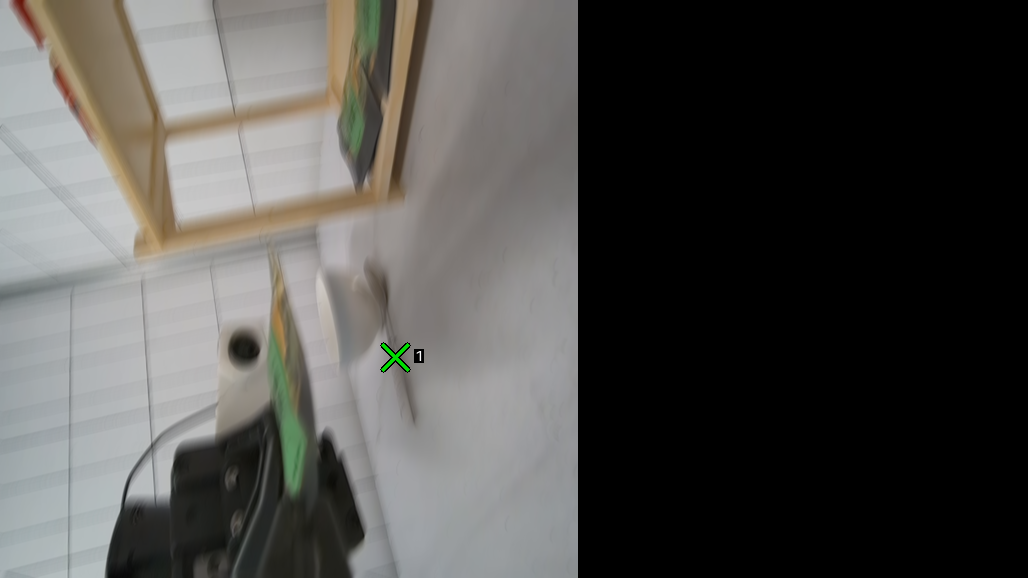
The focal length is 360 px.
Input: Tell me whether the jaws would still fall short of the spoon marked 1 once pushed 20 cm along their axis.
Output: Yes
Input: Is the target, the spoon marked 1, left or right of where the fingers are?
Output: right
